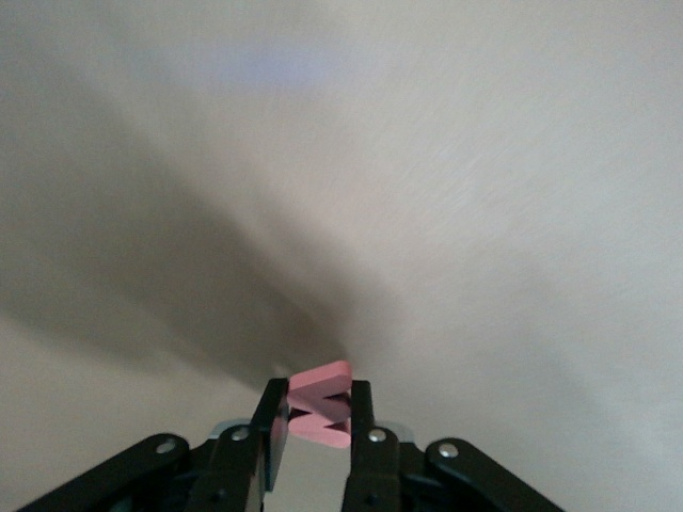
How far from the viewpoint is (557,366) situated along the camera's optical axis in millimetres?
179

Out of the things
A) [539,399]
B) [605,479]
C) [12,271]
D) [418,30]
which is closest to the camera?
[418,30]

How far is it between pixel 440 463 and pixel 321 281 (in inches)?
3.04

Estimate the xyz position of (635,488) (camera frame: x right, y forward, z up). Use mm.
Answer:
(147, 208, -115)

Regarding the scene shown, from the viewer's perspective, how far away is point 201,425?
0.594 ft

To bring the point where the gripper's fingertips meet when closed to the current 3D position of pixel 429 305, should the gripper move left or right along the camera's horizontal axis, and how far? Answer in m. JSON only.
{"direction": "right", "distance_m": 0.044}

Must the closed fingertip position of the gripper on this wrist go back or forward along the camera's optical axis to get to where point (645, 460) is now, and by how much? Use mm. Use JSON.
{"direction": "forward", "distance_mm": 38}

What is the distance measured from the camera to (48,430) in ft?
0.584

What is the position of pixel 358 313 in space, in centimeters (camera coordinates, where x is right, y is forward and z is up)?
(0.5, 16.5, -2.1)

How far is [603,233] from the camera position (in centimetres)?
15.7

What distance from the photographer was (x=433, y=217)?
0.498 ft

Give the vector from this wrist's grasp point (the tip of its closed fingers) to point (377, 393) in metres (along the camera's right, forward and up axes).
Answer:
(0.024, 0.015, 0.005)

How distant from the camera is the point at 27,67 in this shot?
128 mm

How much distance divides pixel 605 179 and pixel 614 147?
0.037 ft

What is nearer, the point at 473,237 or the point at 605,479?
the point at 473,237

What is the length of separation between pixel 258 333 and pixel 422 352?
6.8 centimetres

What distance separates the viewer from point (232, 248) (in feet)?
0.500

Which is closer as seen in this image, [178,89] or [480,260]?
[178,89]

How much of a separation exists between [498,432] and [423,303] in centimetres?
7.9

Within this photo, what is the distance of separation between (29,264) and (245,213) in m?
0.083

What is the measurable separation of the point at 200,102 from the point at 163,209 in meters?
0.039

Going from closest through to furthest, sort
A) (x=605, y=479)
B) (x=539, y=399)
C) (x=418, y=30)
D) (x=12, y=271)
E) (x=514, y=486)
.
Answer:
(x=514, y=486), (x=418, y=30), (x=12, y=271), (x=539, y=399), (x=605, y=479)

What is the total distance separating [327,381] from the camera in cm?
14.7

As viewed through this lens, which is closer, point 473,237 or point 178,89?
point 178,89

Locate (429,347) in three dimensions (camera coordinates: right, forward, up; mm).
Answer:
(35, 172, -36)

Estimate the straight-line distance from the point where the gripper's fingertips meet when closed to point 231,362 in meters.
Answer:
0.042

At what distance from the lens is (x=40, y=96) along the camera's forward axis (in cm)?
13.1
